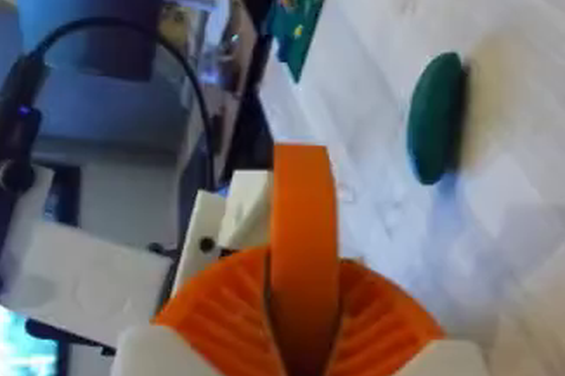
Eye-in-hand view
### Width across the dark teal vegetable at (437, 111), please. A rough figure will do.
That'd be about 4 centimetres.

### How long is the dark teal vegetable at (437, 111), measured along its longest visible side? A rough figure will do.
I'd put the dark teal vegetable at (437, 111) at 9 centimetres.

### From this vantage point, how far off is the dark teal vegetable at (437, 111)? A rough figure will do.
It's 44 centimetres away.

